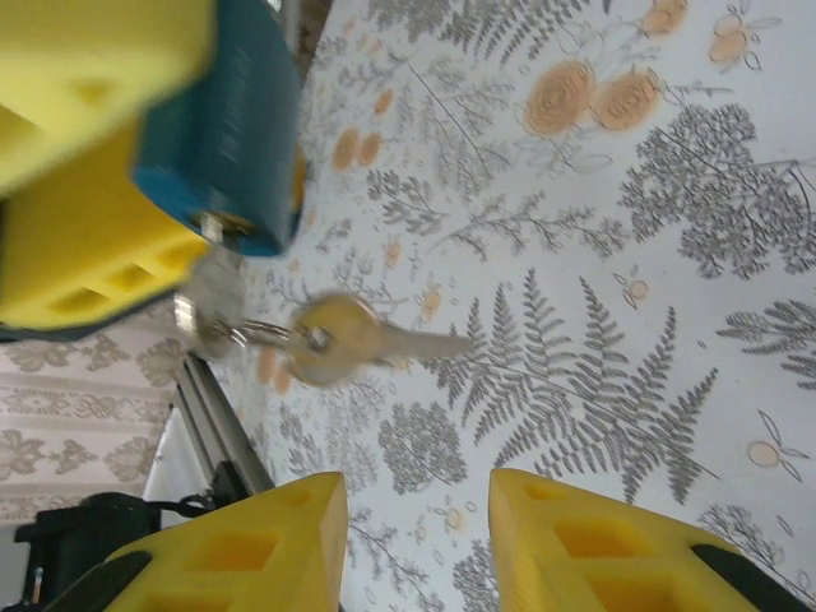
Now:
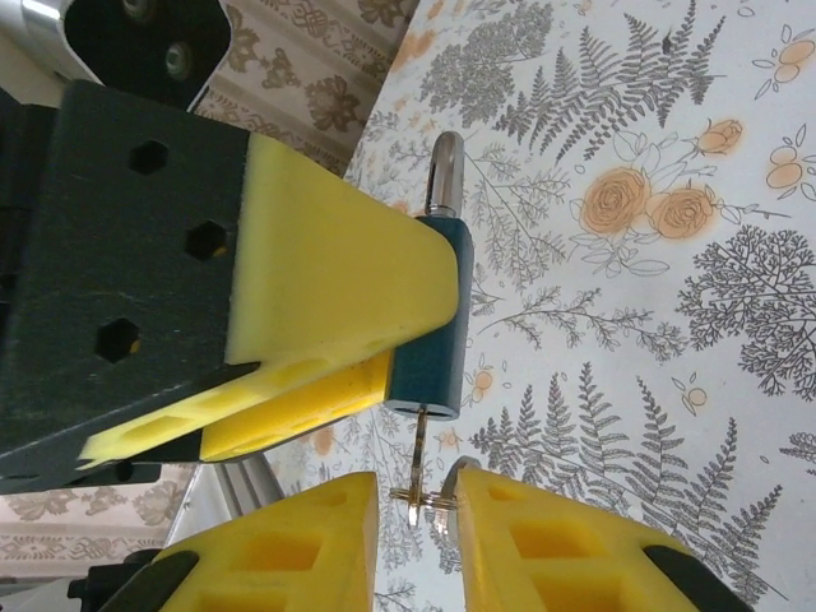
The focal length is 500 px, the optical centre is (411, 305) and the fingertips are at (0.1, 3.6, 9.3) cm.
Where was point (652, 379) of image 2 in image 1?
[594, 277]
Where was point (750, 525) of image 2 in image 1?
[686, 411]
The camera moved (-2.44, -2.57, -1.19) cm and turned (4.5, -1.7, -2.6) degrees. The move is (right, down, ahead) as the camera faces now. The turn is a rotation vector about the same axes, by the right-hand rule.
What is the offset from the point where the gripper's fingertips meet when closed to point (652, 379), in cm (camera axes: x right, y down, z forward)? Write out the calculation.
Match in image 1: (594, 277)
Lens distortion: small
Without the rotation = (594, 277) rotated by (-4.5, 1.7, 2.6) degrees = (611, 325)
Disparity in y = 325 - 379 = -54 px
Pixels from centre = 325 - 305 = 20 px
Depth = (focal length * move down - pixels from centre * move ahead) / disparity = (500 * (-2.57) - 20 * (-1.19)) / (-54) = (-1285 - (-23.8)) / (-54) = -1261.2 / (-54) = 23.4 cm
Right of the camera = (x - centre x) * depth / focal length = (652 - 411) * 23.4 / 500 = 11.3 cm
Down from the camera = (y - centre y) * depth / focal length = (379 - 305) * 23.4 / 500 = 3.5 cm
Offset = (right, down, depth) - fingertips = (11.3, 3.5, 23.4) - (0.1, 3.6, 9.3) = (11.2, -0.1, 14.1) cm
Is that point where the fingertips would close? no
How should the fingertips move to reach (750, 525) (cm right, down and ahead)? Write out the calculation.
Match in image 1: (686, 411)
Lens distortion: small
Without the rotation = (686, 411) rotated by (-4.5, 1.7, 2.6) degrees = (706, 468)
Disparity in y = 468 - 525 = -57 px
Pixels from centre = 468 - 305 = 163 px
Depth = (focal length * move down - pixels from centre * move ahead) / disparity = (500 * (-2.57) - 163 * (-1.19)) / (-57) = (-1285 - (-193.97)) / (-57) = -1091.03 / (-57) = 19.1 cm
Right of the camera ~ 13.1 cm
Down from the camera ~ 8.6 cm
Offset = (right, down, depth) - fingertips = (13.1, 8.6, 19.1) - (0.1, 3.6, 9.3) = (13.0, 5.0, 9.8) cm
Is that point where the fingertips would close? no
